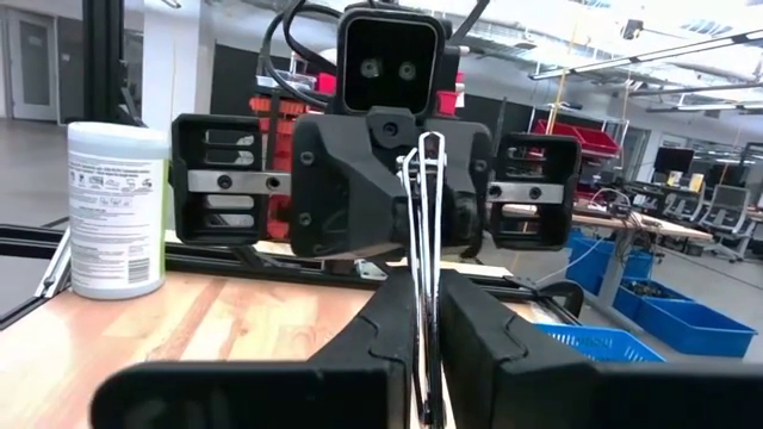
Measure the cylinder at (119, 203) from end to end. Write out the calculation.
Actual span ≈ 21.3 cm
Edge pixels: (119, 125), (119, 298)
Span in the image = 298 − 125 = 173 px
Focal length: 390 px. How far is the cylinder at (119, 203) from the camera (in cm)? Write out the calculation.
Depth = focal length × actual span / span in the image = 390 × 21.3 / 173 = 48.0 cm
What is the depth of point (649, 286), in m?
2.999
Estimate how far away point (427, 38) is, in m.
0.185
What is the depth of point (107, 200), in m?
0.449
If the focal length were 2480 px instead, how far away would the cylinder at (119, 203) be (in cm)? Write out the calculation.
Depth = focal length × actual span / span in the image = 2480 × 21.3 / 173 = 305.3 cm
